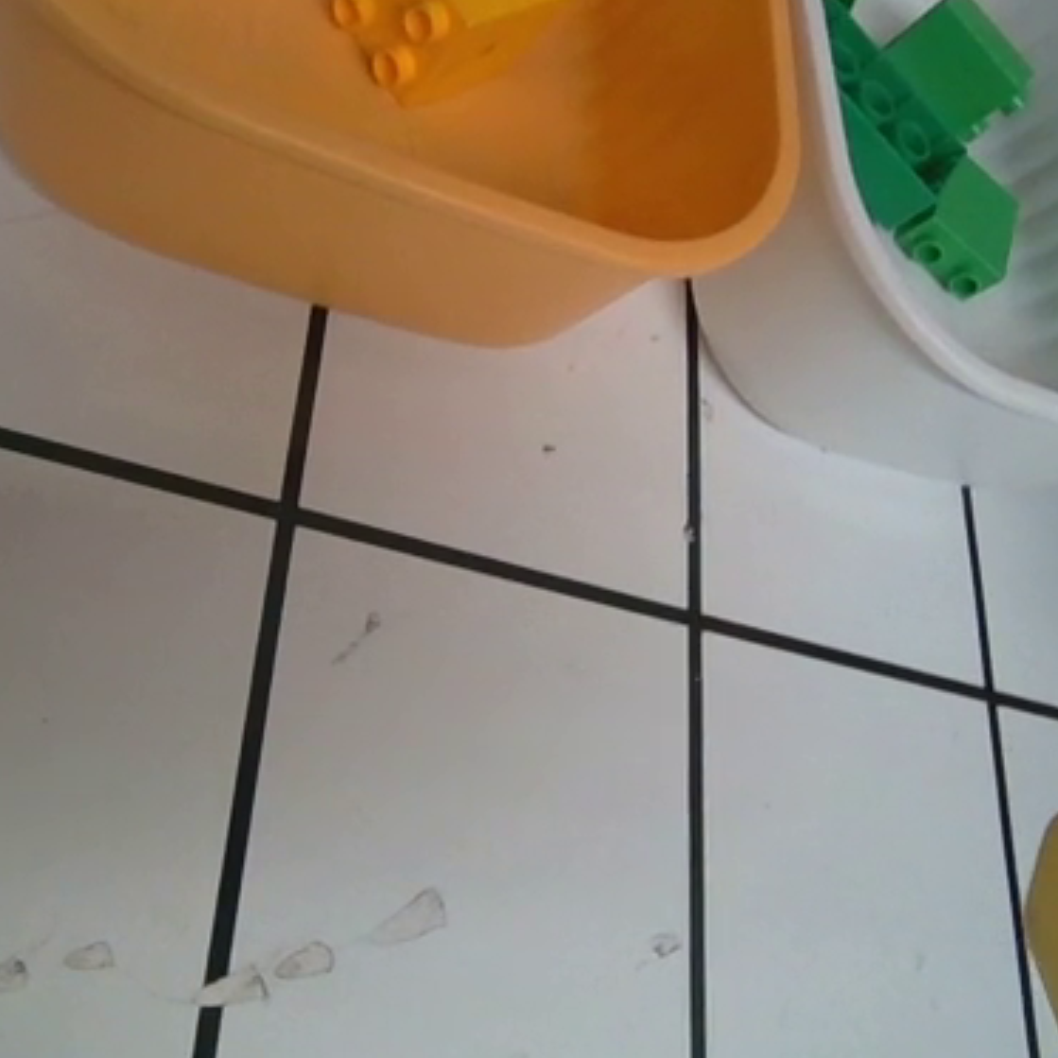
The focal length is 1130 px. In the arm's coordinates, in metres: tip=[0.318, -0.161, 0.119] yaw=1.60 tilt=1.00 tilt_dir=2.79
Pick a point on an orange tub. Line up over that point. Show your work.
Orange tub: pixel (387, 197)
Where the gripper would land: (134, 917)
Offset right in the image ≈ 0.011 m
Offset up in the image ≈ 0.107 m
Image right, in the arm's axes = (cos(yaw), sin(yaw)) = (cos(1.60), sin(1.60)) = (-0.029, 1.000)
Image up, in the arm's axes = (-sin(yaw), cos(yaw)) = (-1.000, -0.029)
Move = offset right × image right + offset up × image up = 0.011 × (-0.029, 1.000) + 0.107 × (-1.000, -0.029) = (-0.107, 0.008) m
New position = tip + move = (0.318, -0.161) + (-0.107, 0.008) = (0.211, -0.153) m
Length of the move = √((-0.107)² + 0.008²) = 0.107 m
Lined up to begin with (within 0.02 m)? 0.107 ≥ 0.02, so no
